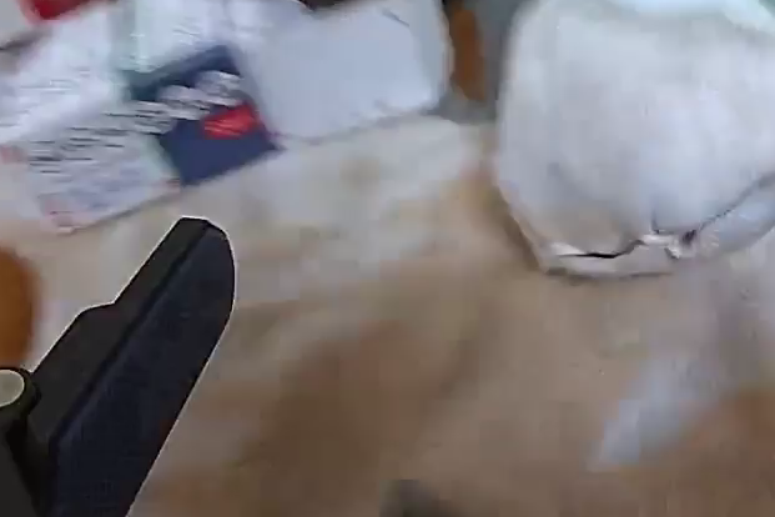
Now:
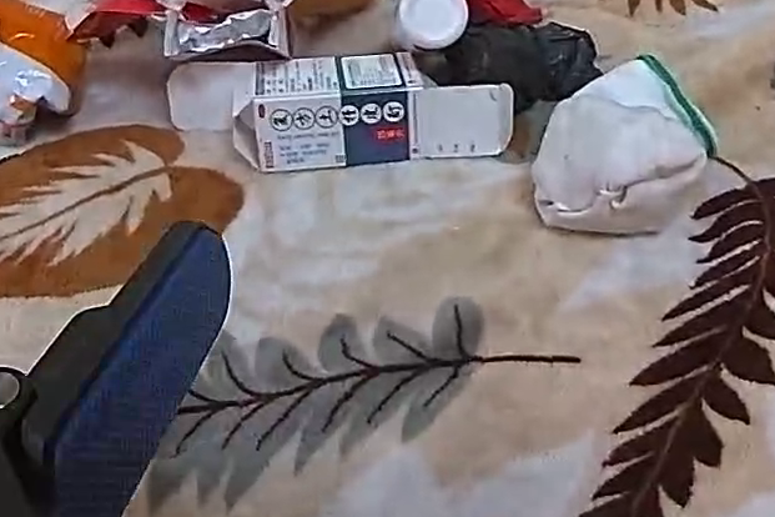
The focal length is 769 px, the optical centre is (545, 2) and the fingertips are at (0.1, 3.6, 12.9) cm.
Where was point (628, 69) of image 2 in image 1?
out of view
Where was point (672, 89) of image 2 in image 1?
out of view
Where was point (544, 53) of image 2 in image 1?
out of view
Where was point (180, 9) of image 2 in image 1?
out of view
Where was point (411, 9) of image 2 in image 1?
out of view
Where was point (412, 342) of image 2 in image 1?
out of view
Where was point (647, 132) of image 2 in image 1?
[724, 101]
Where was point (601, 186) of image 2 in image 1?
[643, 229]
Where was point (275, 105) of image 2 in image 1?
[28, 137]
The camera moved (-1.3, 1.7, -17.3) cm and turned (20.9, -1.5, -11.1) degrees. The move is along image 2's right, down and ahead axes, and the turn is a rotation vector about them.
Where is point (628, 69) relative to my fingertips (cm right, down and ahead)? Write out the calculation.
Same point in image 1: out of view, so can't triangulate
Depth ~ 34.8 cm
Right of the camera = (x - centre x) * depth / focal length = (628 - 545) * 34.8 / 769 = 3.8 cm
Down from the camera = (y - centre y) * depth / focal length = (69 - 2) * 34.8 / 769 = 3.0 cm
From the fingertips = (right, down, depth) - fingertips = (3.8, 3.0, 34.8) - (0.1, 3.6, 12.9) = (3.7, -0.6, 21.9) cm
Is that point where the fingertips would close? no
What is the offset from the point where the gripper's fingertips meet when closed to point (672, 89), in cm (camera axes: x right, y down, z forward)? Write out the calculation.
Same point in image 1: out of view, so can't triangulate
Depth ~ 34.4 cm
Right of the camera = (x - centre x) * depth / focal length = (672 - 545) * 34.4 / 769 = 5.7 cm
Down from the camera = (y - centre y) * depth / focal length = (89 - 2) * 34.4 / 769 = 3.9 cm
From the fingertips = (right, down, depth) - fingertips = (5.7, 3.9, 34.4) - (0.1, 3.6, 12.9) = (5.6, 0.3, 21.5) cm
Is that point where the fingertips would close? no
